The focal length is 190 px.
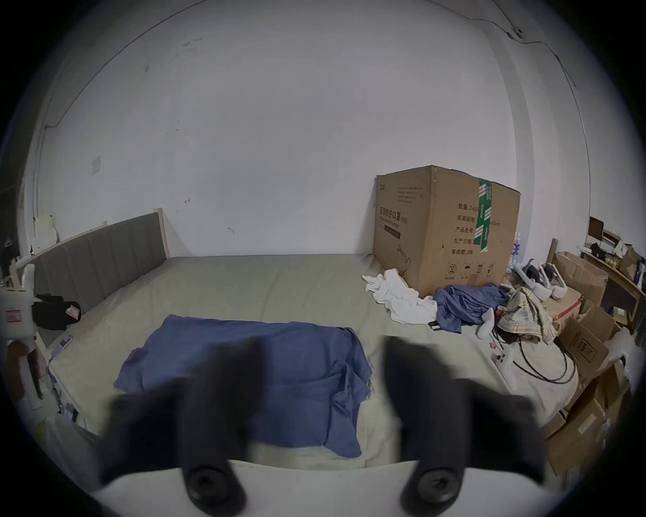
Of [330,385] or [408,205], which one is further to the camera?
[408,205]

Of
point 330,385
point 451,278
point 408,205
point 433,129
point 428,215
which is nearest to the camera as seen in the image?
point 330,385

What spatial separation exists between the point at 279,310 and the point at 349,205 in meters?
0.785

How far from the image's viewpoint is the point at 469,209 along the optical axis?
0.537 metres

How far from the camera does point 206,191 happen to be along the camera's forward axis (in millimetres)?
1061

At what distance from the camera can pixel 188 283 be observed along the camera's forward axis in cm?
77.8

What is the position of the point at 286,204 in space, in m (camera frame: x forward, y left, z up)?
(1.122, 0.218, 0.336)

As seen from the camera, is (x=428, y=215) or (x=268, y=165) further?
(x=268, y=165)

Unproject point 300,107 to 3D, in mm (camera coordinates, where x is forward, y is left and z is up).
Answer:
(916, 131, 913)

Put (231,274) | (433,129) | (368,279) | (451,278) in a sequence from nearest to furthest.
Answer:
(451,278) < (368,279) < (231,274) < (433,129)

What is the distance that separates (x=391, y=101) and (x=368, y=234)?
0.919 meters

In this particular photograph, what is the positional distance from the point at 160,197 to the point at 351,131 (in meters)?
1.413

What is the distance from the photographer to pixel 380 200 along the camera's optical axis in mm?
1036

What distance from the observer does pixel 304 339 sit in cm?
46.6

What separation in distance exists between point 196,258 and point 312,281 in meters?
0.878

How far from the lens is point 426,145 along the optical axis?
39.60 inches

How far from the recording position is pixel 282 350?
433 millimetres

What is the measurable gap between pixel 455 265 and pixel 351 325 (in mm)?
452

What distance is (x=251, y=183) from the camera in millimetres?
1067

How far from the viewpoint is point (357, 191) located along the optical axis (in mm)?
1113

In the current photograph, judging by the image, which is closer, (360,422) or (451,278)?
(360,422)

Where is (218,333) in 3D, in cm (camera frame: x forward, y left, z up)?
(48.5, 30.9, -21.8)

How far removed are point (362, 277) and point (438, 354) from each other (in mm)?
498
